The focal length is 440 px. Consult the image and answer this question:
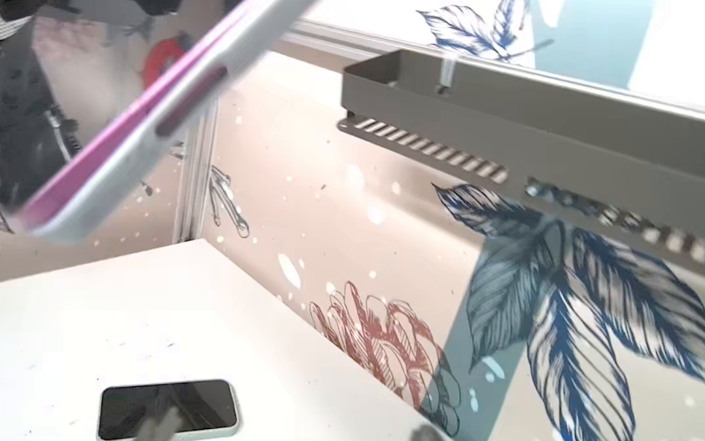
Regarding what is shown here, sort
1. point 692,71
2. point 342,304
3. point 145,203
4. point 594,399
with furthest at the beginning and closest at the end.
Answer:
point 145,203 → point 342,304 → point 594,399 → point 692,71

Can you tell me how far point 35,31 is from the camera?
11.6 centimetres

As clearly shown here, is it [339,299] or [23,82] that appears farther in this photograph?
[339,299]

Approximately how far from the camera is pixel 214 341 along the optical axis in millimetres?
618

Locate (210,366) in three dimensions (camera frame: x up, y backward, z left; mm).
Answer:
(-181, -575, 192)

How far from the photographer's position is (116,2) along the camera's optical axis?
109mm

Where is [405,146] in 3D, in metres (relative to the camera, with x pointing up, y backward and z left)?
(0.069, -0.444, -0.049)

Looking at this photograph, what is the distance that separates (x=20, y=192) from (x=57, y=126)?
0.02 meters

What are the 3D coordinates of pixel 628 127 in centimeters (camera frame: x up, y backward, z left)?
(7.9, -42.4, -23.9)

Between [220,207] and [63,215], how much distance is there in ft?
2.57

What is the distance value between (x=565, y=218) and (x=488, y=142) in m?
0.08

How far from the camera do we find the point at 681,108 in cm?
40.7

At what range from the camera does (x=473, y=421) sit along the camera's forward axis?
601 mm

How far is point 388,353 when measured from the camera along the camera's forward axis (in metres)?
0.66

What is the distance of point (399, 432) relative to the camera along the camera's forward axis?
22.90 inches

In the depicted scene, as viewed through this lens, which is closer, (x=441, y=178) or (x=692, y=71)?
(x=692, y=71)

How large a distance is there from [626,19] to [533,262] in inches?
9.87

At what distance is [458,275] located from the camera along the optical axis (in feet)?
1.95

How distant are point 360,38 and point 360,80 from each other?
15.6 centimetres

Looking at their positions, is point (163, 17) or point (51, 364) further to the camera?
point (51, 364)

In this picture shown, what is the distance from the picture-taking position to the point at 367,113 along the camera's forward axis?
446 millimetres

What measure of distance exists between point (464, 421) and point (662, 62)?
1.436ft

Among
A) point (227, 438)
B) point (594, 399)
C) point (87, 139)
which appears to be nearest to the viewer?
point (87, 139)
